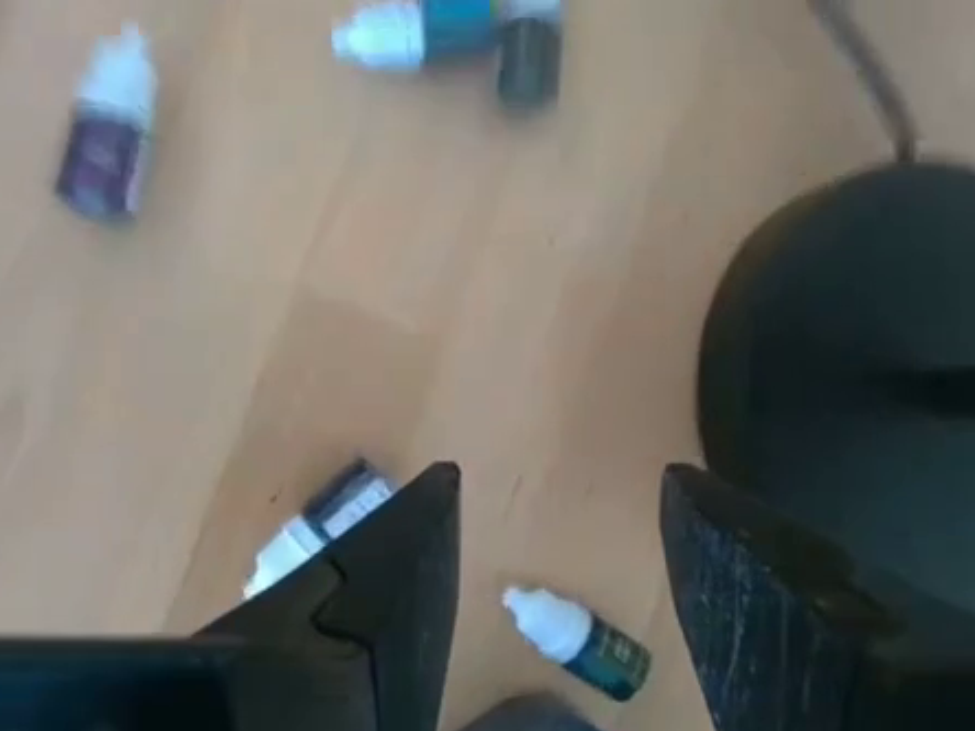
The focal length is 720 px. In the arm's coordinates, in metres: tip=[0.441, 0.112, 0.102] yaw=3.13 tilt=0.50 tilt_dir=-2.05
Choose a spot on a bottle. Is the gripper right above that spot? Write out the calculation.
Bottle: at (574, 637)
Where the gripper would land: (436, 485)
Offset right in the image ≈ 0.041 m
Offset up in the image ≈ -0.045 m
Image right, in the arm's axes = (cos(yaw), sin(yaw)) = (cos(3.13), sin(3.13)) = (-1.000, 0.012)
Image up, in the arm's axes = (-sin(yaw), cos(yaw)) = (-0.012, -1.000)
Move = offset right × image right + offset up × image up = 0.041 × (-1.000, 0.012) + (-0.045) × (-0.012, -1.000) = (-0.040, 0.045) m
Goal = tip + move = (0.441, 0.112) + (-0.040, 0.045) = (0.401, 0.157) m
Length of the move = √((-0.040)² + 0.045²) = 0.060 m
Lined up (within 0.02 m)? 0.060 ≥ 0.02, so no
